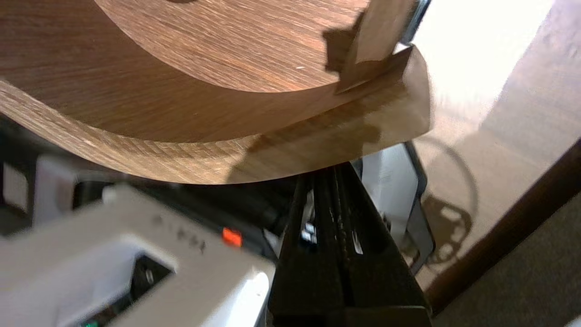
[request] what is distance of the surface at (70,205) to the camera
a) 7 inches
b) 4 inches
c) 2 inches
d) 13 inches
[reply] d
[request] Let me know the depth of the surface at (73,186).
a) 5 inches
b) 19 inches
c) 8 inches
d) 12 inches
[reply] d
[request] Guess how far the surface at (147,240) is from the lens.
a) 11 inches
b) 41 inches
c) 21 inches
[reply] a
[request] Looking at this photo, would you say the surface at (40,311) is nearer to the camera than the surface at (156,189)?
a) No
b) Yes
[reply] b
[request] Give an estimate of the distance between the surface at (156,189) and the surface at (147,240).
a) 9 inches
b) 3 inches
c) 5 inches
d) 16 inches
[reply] b
